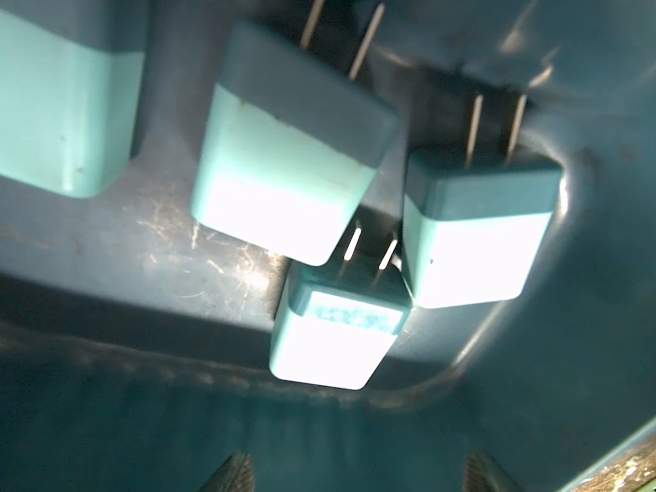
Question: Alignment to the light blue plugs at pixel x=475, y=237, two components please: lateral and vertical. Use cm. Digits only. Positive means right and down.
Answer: [4, -6]

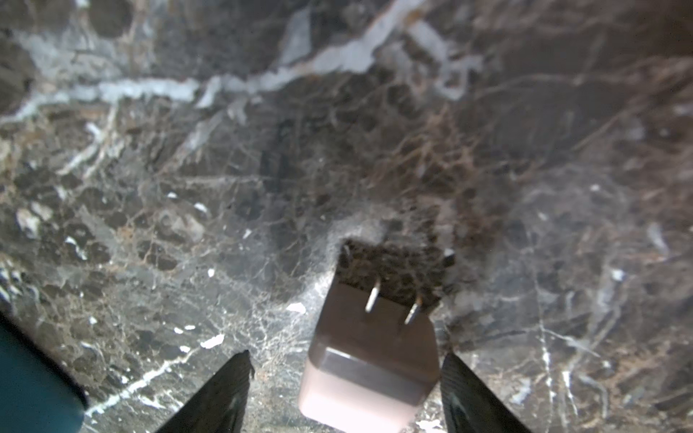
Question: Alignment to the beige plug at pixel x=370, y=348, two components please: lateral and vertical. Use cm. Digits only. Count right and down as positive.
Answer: [1, -2]

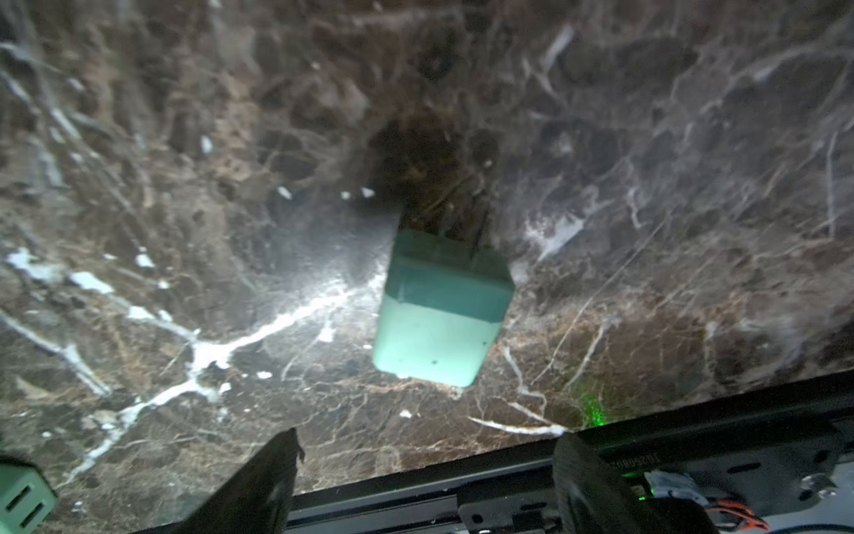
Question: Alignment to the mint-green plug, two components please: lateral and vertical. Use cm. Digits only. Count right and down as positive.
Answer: [0, -3]

